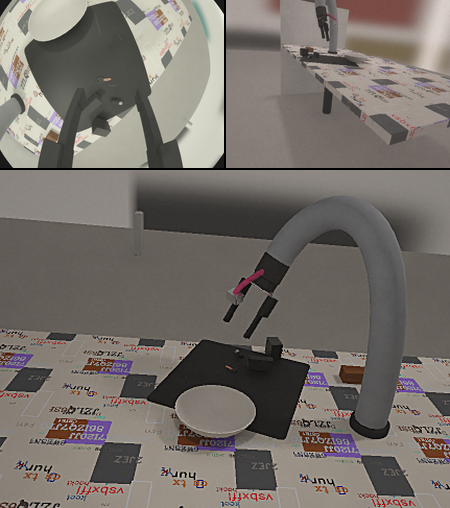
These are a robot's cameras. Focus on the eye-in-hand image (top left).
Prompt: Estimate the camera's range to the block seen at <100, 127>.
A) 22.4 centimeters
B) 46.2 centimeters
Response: A

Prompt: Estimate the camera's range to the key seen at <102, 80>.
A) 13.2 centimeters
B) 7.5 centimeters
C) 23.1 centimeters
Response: C

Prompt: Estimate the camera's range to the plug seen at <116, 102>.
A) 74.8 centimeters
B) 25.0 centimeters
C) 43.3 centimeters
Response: B

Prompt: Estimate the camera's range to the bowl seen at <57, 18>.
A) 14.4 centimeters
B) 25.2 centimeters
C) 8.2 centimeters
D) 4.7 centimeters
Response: A

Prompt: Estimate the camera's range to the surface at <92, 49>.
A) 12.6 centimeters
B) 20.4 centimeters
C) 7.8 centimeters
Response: B

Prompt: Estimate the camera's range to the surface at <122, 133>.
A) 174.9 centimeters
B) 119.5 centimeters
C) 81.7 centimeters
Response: B

